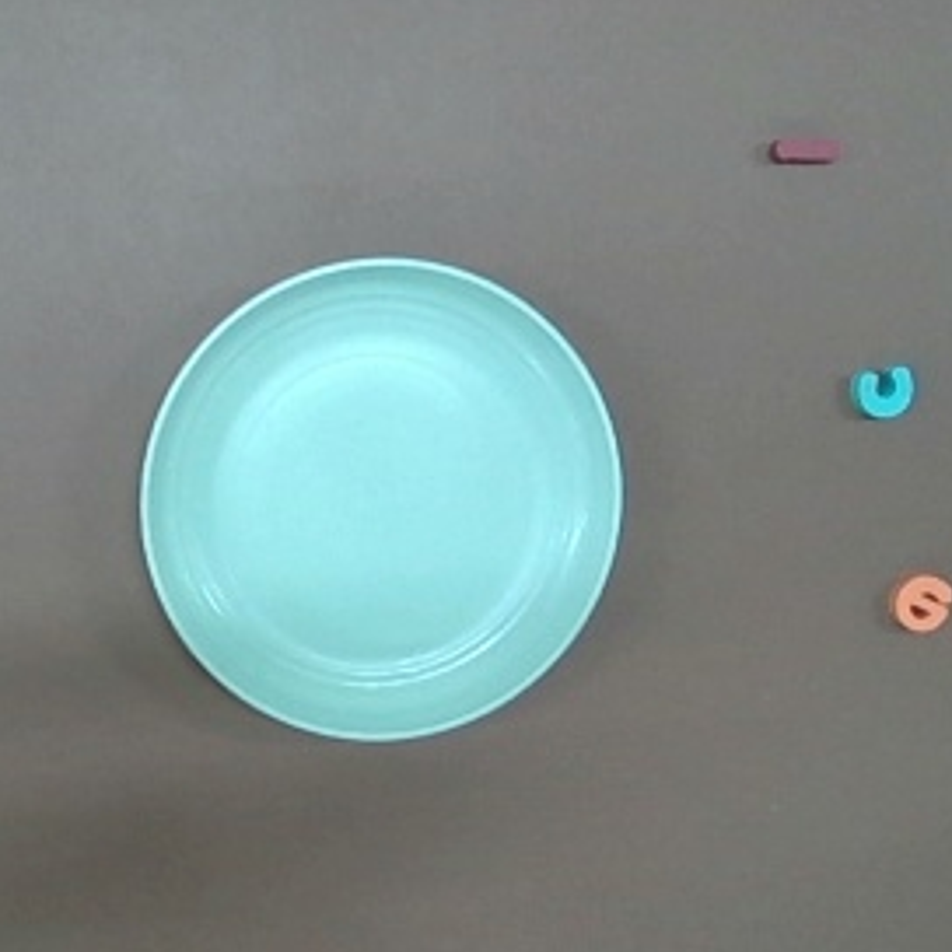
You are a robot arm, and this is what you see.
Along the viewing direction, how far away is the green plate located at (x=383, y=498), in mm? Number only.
573
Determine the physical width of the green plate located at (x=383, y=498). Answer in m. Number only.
0.197
